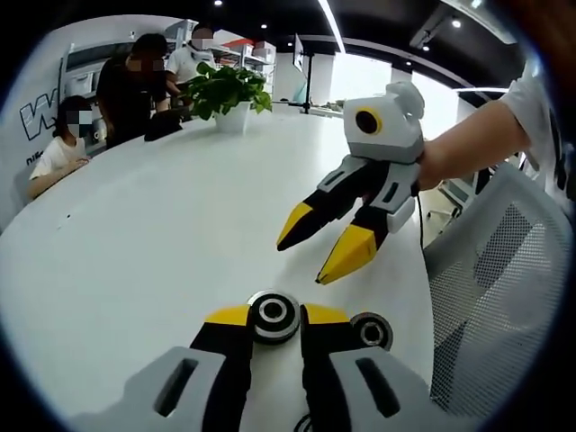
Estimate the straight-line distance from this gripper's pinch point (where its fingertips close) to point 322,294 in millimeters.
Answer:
55

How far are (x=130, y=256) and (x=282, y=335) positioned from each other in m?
0.194

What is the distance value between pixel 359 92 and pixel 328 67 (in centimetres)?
111.3

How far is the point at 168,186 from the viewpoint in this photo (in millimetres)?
301

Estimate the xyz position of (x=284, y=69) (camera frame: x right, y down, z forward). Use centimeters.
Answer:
(-4.1, -426.2, 416.8)

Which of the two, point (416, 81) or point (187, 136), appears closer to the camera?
point (187, 136)

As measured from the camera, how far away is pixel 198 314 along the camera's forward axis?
0.438 ft

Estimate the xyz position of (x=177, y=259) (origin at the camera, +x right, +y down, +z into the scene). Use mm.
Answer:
(-116, 42, 177)

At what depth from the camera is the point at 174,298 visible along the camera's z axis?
14.0 centimetres

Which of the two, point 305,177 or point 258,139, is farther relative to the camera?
point 258,139

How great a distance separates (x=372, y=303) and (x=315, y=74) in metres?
5.855

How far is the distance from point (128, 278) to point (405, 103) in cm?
32.2

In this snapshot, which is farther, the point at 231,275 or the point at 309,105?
the point at 309,105

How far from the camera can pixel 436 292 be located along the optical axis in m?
0.172

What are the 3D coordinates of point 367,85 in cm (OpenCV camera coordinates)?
(219.7, -362.8, 386.2)

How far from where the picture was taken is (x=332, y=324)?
8.6 cm

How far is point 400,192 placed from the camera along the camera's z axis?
0.130 m

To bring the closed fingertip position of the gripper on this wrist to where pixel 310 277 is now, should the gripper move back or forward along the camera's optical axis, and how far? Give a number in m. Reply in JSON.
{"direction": "forward", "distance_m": 0.061}

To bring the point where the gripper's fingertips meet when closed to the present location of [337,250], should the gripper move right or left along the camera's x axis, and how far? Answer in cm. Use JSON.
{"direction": "right", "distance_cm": 3.2}

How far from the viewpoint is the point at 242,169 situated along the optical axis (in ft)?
1.224

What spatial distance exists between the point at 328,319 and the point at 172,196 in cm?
29.4

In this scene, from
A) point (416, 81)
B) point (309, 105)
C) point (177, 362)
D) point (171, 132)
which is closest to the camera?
point (177, 362)

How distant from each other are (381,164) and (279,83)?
5.714 m

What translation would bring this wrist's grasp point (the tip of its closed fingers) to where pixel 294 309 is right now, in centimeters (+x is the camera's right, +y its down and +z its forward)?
(0.3, 0.7, 1.4)

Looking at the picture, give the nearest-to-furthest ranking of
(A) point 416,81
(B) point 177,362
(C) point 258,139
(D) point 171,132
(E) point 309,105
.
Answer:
(B) point 177,362
(C) point 258,139
(D) point 171,132
(E) point 309,105
(A) point 416,81

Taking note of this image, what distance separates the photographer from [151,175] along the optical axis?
34.0cm

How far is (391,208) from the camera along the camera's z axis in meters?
0.124
